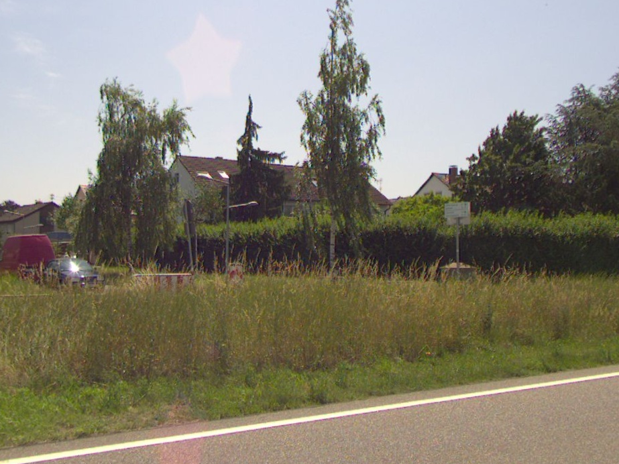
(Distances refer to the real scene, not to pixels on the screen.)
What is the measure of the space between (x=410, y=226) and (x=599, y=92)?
19.8 m

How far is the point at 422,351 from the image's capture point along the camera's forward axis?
899 cm

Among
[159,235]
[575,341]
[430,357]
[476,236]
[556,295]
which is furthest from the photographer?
[159,235]

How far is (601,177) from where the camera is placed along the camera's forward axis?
39.3m

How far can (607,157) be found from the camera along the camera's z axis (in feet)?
134

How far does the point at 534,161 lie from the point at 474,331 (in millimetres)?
35045

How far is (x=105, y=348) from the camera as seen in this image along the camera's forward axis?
282 inches

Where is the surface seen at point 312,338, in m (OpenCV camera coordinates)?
(0.02, 1.29, 8.45)

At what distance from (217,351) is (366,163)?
19489 mm

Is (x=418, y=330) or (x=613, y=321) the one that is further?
(x=613, y=321)

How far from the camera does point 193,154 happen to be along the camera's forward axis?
189 ft

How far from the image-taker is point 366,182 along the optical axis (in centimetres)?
2617

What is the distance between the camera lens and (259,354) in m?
7.70

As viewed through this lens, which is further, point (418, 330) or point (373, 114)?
point (373, 114)

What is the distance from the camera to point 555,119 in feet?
149

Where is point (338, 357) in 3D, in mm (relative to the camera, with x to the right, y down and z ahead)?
(327, 1468, 8147)

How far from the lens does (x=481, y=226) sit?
31683mm

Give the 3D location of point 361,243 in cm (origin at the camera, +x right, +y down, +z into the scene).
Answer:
(241, 53, 3264)

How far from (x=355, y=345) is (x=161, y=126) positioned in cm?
3390

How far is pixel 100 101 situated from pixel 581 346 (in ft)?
120

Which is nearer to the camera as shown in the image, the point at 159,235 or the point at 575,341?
the point at 575,341

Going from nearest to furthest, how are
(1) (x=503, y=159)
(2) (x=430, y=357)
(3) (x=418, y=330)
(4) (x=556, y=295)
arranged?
(2) (x=430, y=357) → (3) (x=418, y=330) → (4) (x=556, y=295) → (1) (x=503, y=159)

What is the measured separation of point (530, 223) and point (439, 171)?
147 ft
